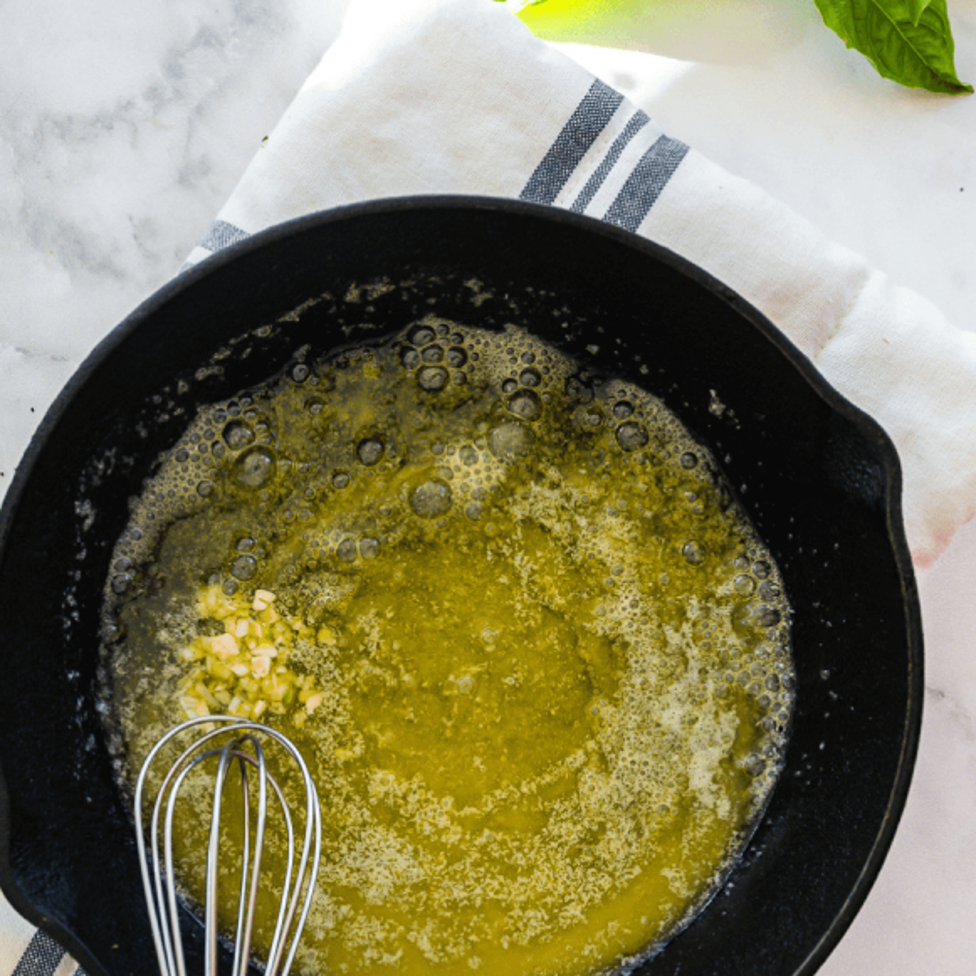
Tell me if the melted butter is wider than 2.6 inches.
yep
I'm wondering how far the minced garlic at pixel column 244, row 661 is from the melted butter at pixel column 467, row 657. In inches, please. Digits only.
2.1
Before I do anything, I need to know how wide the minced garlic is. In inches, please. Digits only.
1.3
